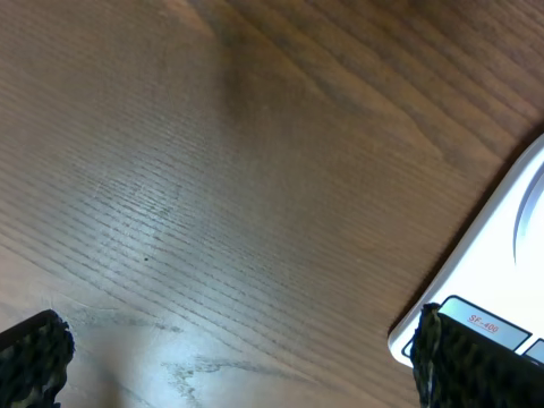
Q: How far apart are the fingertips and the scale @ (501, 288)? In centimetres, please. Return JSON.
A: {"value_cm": 21.3}
